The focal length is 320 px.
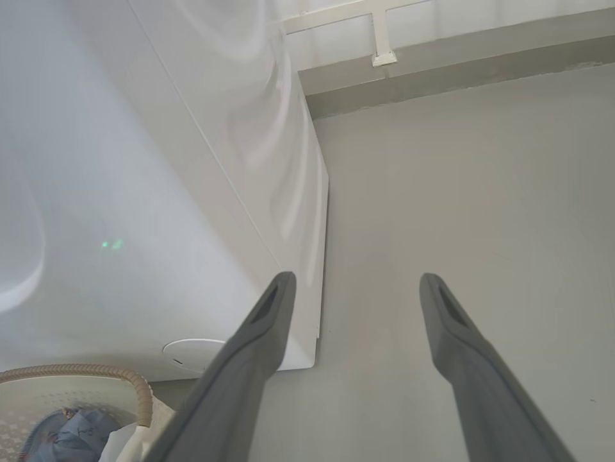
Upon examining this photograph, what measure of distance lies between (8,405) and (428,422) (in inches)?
20.12

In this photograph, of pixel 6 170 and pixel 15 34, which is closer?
pixel 15 34

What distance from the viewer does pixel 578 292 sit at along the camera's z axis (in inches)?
14.80

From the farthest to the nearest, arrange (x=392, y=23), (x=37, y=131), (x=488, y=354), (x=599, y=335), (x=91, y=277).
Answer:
(x=392, y=23)
(x=599, y=335)
(x=91, y=277)
(x=37, y=131)
(x=488, y=354)

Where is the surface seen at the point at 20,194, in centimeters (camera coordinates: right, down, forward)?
(-20.4, -2.5, 24.7)

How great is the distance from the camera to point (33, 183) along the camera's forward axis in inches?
8.52

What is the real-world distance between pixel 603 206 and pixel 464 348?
59.6cm

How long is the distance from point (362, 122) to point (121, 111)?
80.1cm

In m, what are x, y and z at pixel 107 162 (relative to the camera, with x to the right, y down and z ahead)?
(-0.116, -0.039, 0.201)

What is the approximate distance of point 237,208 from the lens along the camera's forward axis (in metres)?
0.263

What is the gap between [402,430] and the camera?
0.331 metres

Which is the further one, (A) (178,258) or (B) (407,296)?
(B) (407,296)

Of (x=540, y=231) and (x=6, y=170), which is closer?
(x=6, y=170)

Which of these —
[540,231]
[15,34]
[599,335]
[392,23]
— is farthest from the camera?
[392,23]

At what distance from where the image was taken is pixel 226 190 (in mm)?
251

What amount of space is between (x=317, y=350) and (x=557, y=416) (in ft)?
0.974

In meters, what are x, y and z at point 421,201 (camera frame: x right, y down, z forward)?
(0.221, -0.059, 0.600)

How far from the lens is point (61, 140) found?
7.61 inches

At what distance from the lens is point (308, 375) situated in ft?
1.363

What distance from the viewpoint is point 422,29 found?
1.028 meters

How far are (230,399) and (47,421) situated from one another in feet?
1.605

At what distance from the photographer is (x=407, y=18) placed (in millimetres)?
1012

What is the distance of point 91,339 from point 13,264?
11.0 cm
